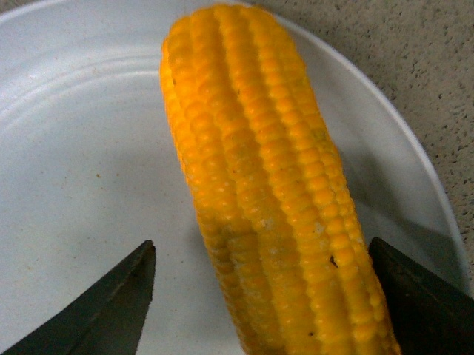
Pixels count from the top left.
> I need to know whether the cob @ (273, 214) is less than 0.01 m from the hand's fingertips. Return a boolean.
False
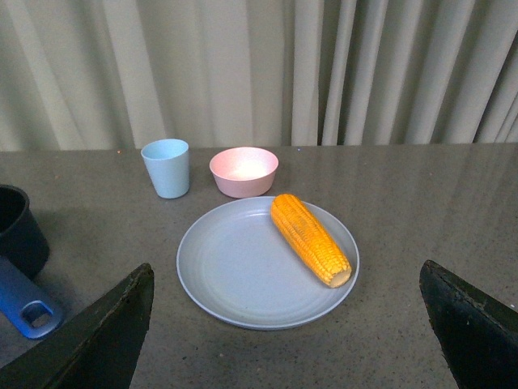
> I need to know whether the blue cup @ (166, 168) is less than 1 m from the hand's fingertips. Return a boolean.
True
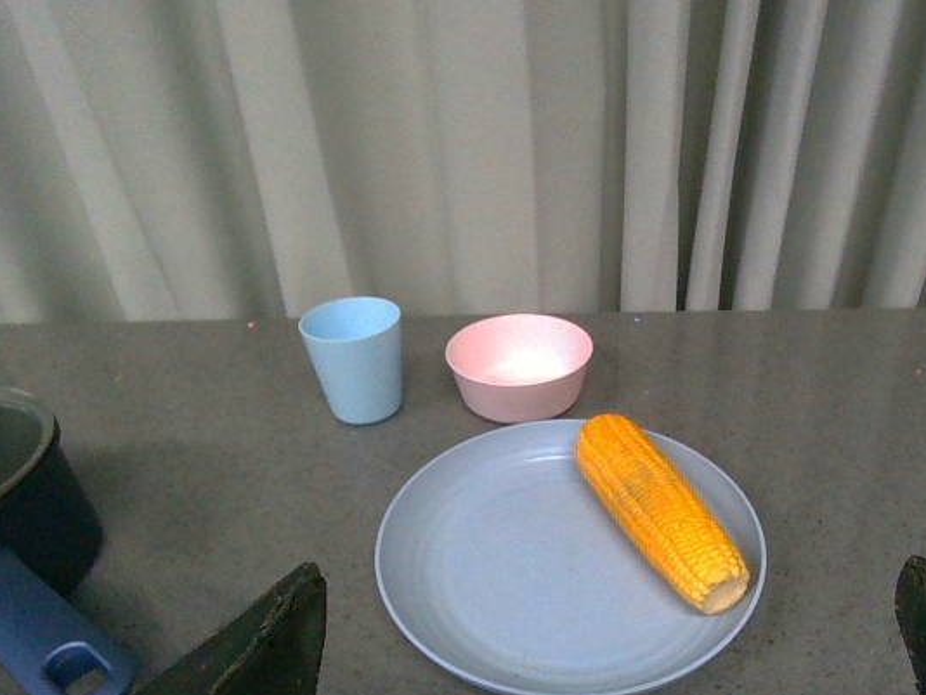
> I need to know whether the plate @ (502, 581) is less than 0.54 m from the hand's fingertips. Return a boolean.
True
